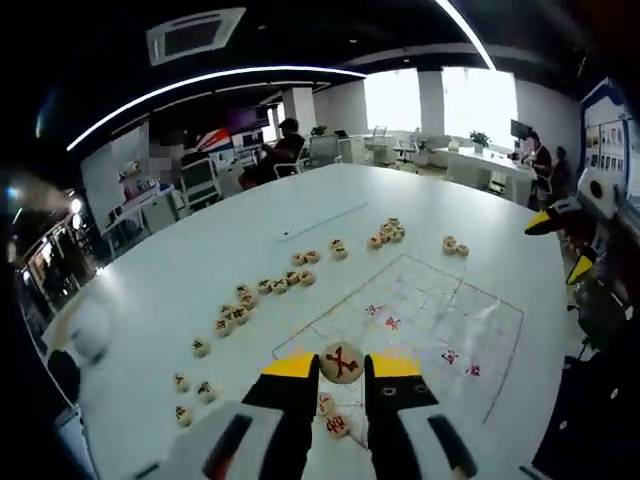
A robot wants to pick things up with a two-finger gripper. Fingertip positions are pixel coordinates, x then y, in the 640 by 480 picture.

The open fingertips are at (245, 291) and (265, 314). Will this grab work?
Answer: No

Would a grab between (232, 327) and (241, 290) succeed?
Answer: No

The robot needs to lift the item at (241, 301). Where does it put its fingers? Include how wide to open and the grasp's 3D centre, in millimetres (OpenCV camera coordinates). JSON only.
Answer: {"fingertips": [[216, 317], [260, 302]], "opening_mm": 78, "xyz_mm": [-151, 78, 294]}

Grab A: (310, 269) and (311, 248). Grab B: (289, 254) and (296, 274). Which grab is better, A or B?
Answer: A

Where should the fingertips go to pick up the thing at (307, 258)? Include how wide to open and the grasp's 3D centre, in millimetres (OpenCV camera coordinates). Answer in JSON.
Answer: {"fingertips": [[289, 263], [321, 254]], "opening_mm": 63, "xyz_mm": [-55, 0, 387]}

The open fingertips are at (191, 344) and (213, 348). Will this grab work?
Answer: Yes

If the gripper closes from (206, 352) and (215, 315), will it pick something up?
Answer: No

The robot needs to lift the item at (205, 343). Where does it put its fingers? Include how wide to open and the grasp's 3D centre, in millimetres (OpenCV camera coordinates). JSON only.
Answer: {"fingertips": [[190, 360], [212, 338]], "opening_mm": 50, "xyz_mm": [-188, 126, 233]}

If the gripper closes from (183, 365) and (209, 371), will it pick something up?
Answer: No

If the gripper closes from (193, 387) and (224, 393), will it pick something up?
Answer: Yes

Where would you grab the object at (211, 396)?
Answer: [[198, 406], [215, 378]]

